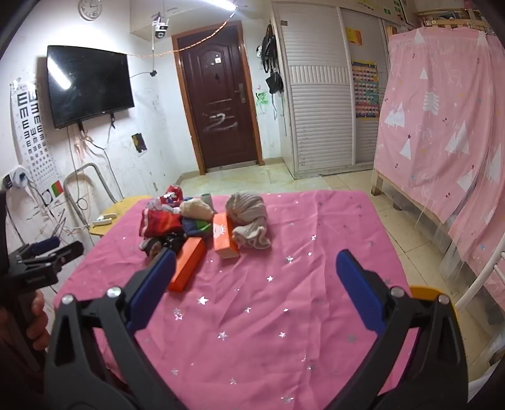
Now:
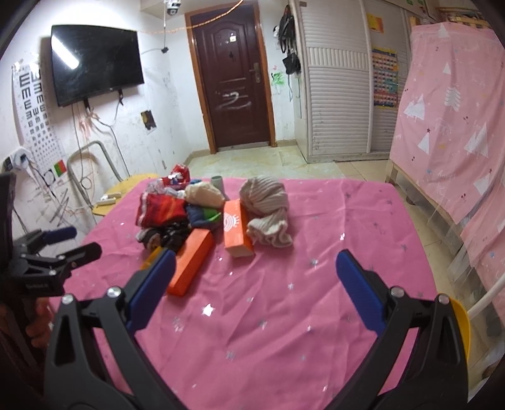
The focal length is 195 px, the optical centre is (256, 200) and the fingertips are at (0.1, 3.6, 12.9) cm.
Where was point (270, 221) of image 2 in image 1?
[251, 228]
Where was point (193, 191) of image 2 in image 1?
[187, 207]
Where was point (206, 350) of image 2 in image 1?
[203, 333]
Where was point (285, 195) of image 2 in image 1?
[263, 206]
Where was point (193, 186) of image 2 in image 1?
[186, 202]
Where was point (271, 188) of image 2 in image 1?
[251, 201]
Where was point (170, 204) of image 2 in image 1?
[168, 218]
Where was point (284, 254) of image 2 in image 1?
[264, 253]
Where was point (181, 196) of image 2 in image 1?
[176, 211]
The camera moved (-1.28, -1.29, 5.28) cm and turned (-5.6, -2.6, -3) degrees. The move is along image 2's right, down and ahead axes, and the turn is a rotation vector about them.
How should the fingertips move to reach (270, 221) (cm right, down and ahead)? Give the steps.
Match in image 1: (251, 228)
Lens distortion: small
Corrected for the turn = (251, 228) rotated by (5.6, 2.6, 3) degrees = (259, 209)
Disparity in y = 209 - 221 = -12 px
Pixels from centre = 209 - 200 = 9 px
Depth = (focal length * move down - pixels from centre * move ahead) / disparity = (195 * (-1.29) - 9 * 5.28) / (-12) = (-251.55 - 47.52) / (-12) = -299.07 / (-12) = 24.9 cm
Right of the camera = (x - centre x) * depth / focal length = (270 - 256) * 24.9 / 195 = 1.8 cm
Down from the camera = (y - centre y) * depth / focal length = (221 - 200) * 24.9 / 195 = 2.7 cm
From the fingertips = (right, down, depth) - fingertips = (1.8, 2.7, 24.9) - (0.1, 3.6, 12.9) = (1.7, -0.9, 12.0) cm
Is that point where the fingertips would close? no
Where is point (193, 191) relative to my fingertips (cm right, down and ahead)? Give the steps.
Match in image 1: (187, 207)
Lens distortion: small
Corrected for the turn = (187, 207) rotated by (5.6, 2.6, 3) degrees = (197, 185)
Disparity in y = 185 - 191 = -6 px, too small to triangulate
Estimated depth: about 26.0 cm
Right of the camera: about -8.7 cm
Down from the camera: about -1.2 cm
From the fingertips = (right, down, depth) - fingertips = (-8.7, -1.2, 26.0) - (0.1, 3.6, 12.9) = (-8.8, -4.8, 13.1) cm
Is that point where the fingertips would close? no
